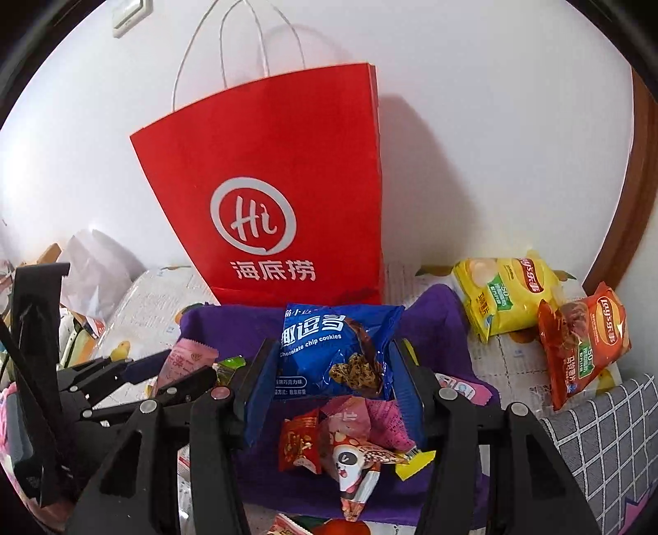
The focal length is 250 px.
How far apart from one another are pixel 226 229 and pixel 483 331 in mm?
290

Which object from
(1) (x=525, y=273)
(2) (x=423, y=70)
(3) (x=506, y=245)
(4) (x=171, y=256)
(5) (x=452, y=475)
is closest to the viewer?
(5) (x=452, y=475)

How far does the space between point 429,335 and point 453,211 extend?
0.578 ft

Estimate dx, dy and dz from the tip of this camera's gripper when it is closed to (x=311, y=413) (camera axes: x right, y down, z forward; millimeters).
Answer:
(-19, 72, 58)

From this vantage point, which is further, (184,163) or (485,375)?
(485,375)

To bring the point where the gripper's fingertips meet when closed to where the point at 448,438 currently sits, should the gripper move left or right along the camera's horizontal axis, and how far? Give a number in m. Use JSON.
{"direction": "right", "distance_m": 0.031}

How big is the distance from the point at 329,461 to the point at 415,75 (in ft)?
1.253

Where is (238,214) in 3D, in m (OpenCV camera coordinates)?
(-0.087, -0.060, 0.213)

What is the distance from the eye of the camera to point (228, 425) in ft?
0.212

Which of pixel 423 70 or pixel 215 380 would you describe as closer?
pixel 215 380

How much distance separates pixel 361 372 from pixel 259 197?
0.529ft

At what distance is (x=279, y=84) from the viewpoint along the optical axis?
131 mm

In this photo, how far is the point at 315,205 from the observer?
200mm

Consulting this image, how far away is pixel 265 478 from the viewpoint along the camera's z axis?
7.11 inches

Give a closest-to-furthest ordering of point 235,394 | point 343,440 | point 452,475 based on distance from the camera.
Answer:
point 452,475, point 235,394, point 343,440

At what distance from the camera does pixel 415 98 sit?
22.1 cm

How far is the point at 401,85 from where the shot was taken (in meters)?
0.213

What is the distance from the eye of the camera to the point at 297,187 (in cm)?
18.9

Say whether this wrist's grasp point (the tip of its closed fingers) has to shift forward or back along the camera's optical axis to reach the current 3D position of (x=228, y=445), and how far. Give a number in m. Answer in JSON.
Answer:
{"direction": "back", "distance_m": 0.071}

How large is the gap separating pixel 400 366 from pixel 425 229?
0.282 m

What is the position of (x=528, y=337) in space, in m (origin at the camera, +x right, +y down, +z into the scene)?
(0.255, 0.075, 0.255)

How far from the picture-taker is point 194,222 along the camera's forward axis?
0.228 metres

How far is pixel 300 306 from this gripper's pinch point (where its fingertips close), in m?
0.029

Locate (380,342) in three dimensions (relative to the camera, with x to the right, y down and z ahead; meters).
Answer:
(0.022, 0.030, 0.117)

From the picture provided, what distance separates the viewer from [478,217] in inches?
12.25

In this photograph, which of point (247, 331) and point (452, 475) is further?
point (247, 331)
